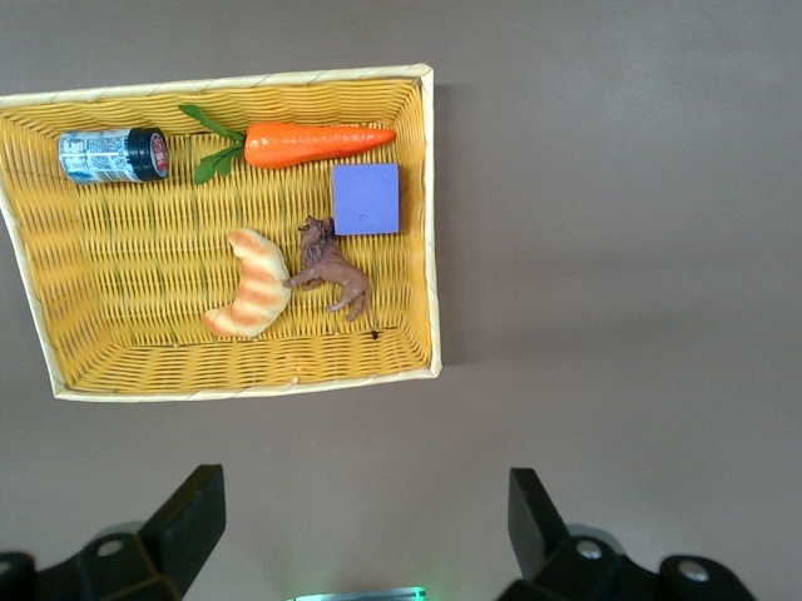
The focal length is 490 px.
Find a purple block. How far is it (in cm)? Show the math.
Pixel: (366, 188)
Opposite edges: (366, 164), (366, 233)
Apparent size = 233 - 164 = 69 px
Real size ≈ 6.2 cm
Depth = focal length × real size / apparent size = 490 × 6.2 / 69 = 44.0 cm
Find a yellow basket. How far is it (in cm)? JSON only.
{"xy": [123, 262], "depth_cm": 50.4}
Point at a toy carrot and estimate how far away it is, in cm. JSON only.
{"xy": [268, 144], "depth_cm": 44.8}
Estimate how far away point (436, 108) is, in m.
0.483
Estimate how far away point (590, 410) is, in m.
0.581
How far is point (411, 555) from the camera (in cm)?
62.7
